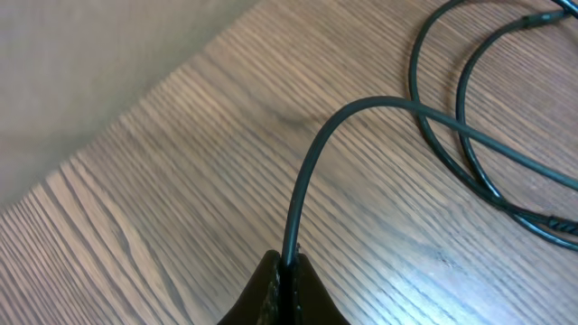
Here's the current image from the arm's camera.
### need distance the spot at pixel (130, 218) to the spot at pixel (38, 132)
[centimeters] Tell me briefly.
Roughly 8.2 centimetres in a straight line.

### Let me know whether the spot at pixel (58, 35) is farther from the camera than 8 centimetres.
yes

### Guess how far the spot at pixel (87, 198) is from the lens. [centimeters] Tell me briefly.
Roughly 18.8 centimetres from the viewpoint.

